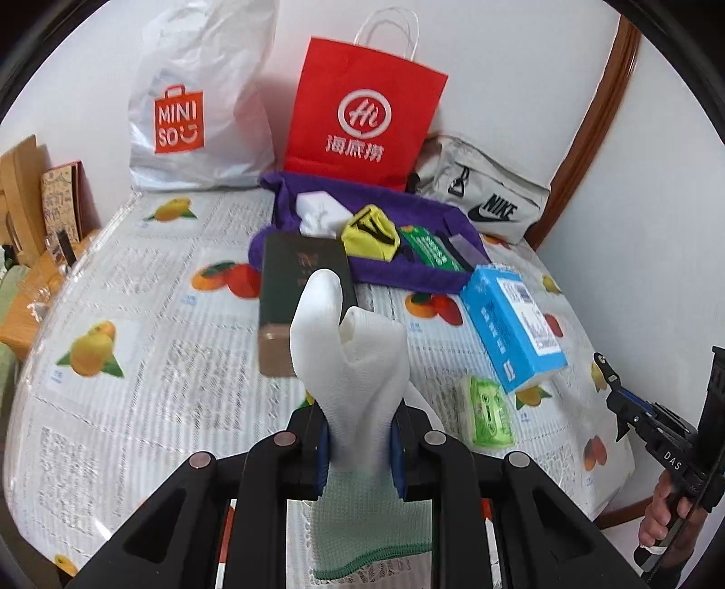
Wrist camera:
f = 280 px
Prompt: What is the true 3D distance from the spot at pixel [303, 524] to the spot at pixel [294, 330]?
A) 0.04 m B) 0.02 m C) 0.16 m D) 0.08 m
Response: C

Prompt: Is the spot at pixel [307, 190] less than 0.7 m from the camera?
A) Yes B) No
Response: A

Prompt: What's the z-distance of the spot at pixel [140, 270] from the camera?
A) 0.17 m B) 0.25 m
Response: B

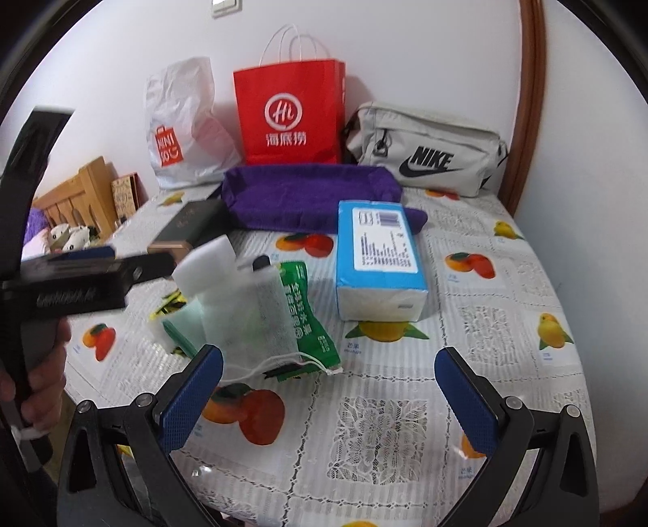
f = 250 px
Prompt: What is the true 3D distance from the spot at pixel [184, 406] to the spot at pixel [214, 472]?
A) 0.07 m B) 0.33 m C) 0.03 m D) 0.15 m
Response: D

Prompt: Is the spot at pixel [324, 322] less than 0.4 m from the camera?
A) Yes B) No
Response: A

Prompt: What's the z-distance of the spot at pixel [465, 409] from the camera?
A) 0.07 m B) 0.03 m C) 0.04 m D) 0.02 m
Response: A

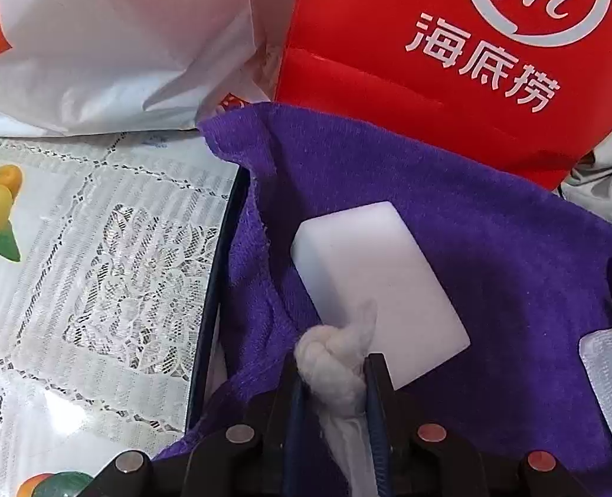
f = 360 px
Prompt: What is the true 3D distance from the spot at pixel [412, 226] to the spot at pixel [483, 200]?
A) 0.10 m B) 0.03 m C) 0.06 m
Response: C

Prompt: Is the spot at pixel [406, 30] less than 0.09 m from the camera?
A) No B) Yes
Response: A

Prompt: What's the z-distance of the spot at pixel [67, 276] from the camera?
A) 0.30 m B) 0.07 m C) 0.15 m
Response: C

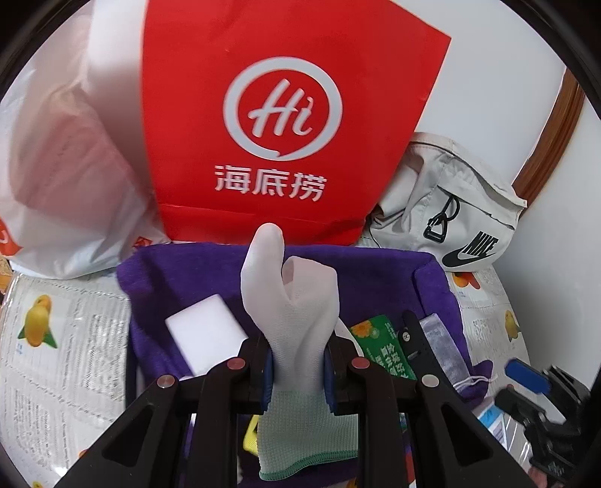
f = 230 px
Prompt: What is the true 3D distance from the spot at pixel [339, 266] to the spot at pixel [374, 360]?
A) 0.17 m B) 0.11 m
Response: B

Prompt: Is the spot at pixel [374, 360] less than 0.079 m from the camera?
A) Yes B) No
Response: B

Prompt: What's the z-distance of the spot at pixel [275, 181] from the camera?
A) 0.19 m B) 0.11 m
Response: A

